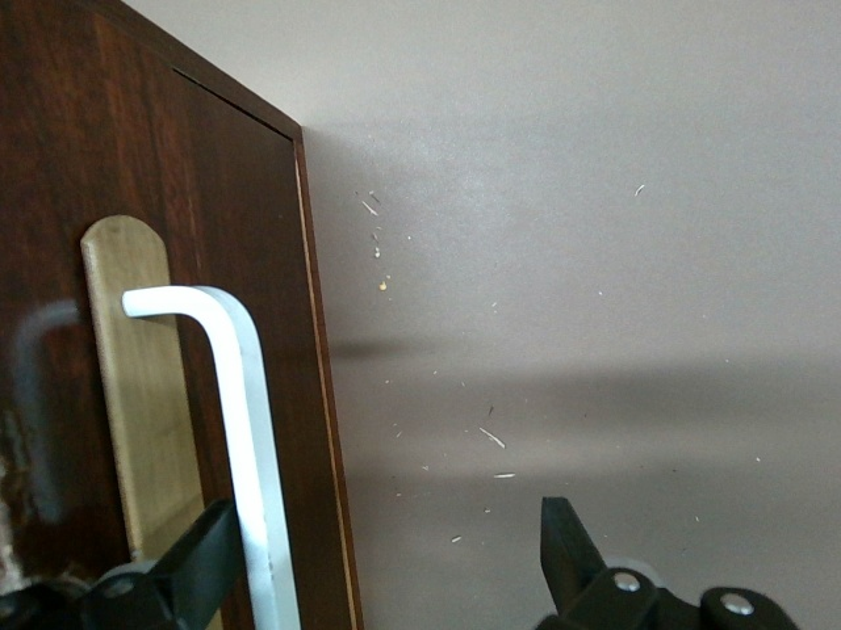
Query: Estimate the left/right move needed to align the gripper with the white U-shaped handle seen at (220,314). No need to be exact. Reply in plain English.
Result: Taken left-right from the claw, the white U-shaped handle seen at (220,314) is located 4 centimeters left.
